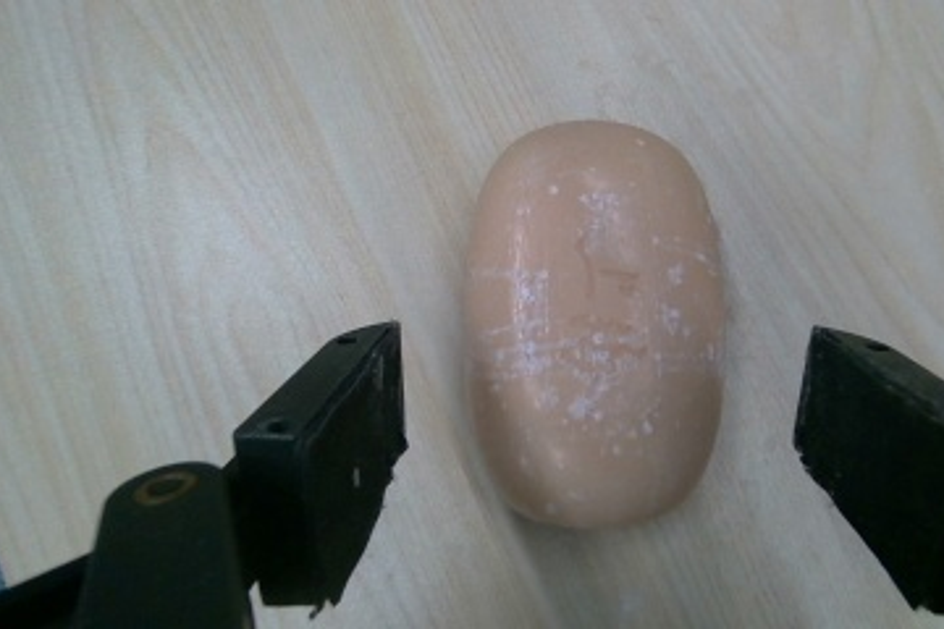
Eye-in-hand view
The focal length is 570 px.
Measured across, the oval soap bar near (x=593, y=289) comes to 5.5 cm.
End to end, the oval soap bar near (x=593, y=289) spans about 9.0 cm.
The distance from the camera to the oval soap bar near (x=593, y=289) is 12.0 cm.
